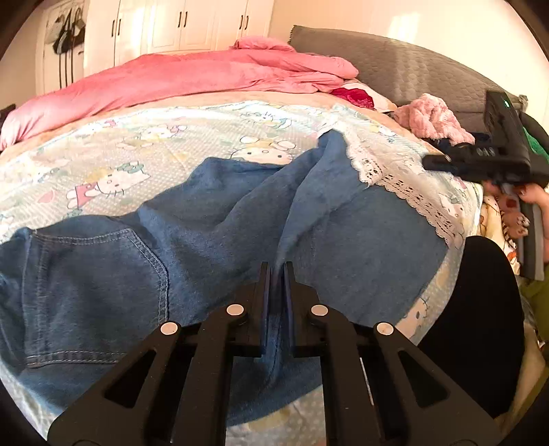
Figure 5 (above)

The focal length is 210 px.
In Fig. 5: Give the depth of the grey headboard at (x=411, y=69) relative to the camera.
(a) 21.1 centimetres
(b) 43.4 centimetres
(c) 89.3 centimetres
c
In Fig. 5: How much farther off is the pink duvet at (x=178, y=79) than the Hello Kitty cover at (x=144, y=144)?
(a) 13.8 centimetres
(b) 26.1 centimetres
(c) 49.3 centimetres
b
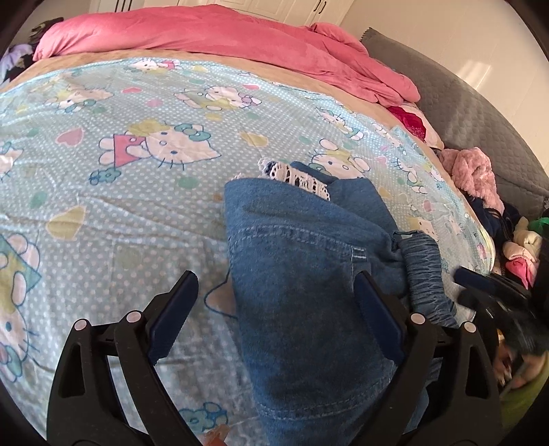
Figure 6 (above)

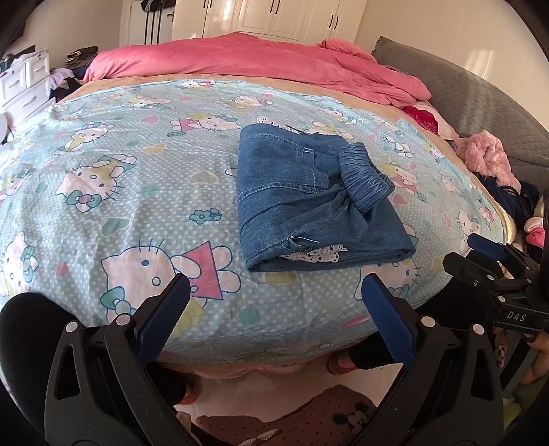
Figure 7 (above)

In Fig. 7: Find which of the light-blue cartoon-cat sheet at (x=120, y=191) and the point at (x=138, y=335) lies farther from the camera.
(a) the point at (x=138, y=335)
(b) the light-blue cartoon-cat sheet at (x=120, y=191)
b
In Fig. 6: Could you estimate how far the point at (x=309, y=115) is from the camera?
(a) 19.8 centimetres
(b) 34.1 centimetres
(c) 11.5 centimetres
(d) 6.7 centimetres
b
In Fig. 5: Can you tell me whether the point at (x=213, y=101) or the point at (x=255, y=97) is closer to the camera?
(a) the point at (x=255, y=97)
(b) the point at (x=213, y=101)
b
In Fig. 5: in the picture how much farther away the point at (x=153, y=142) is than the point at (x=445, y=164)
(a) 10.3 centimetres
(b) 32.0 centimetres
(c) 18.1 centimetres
a
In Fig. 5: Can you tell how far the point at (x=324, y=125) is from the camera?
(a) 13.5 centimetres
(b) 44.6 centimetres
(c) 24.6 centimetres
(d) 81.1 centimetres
b
